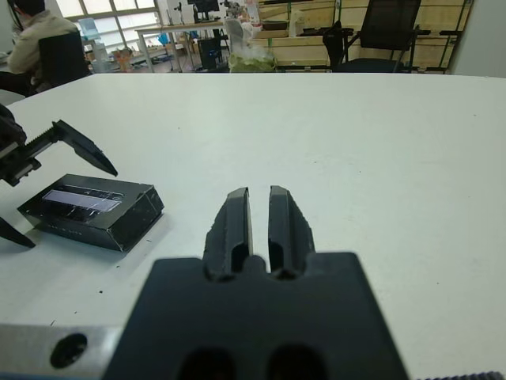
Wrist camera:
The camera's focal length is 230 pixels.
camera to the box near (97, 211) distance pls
18.7 cm.
